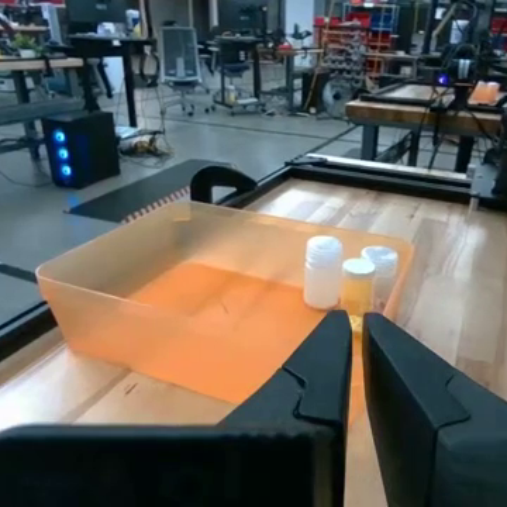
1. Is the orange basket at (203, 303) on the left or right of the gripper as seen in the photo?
left
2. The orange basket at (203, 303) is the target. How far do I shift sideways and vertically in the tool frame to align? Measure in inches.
4.7 to the left / 5.2 down
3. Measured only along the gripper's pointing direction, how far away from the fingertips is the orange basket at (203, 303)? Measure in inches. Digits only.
11.5
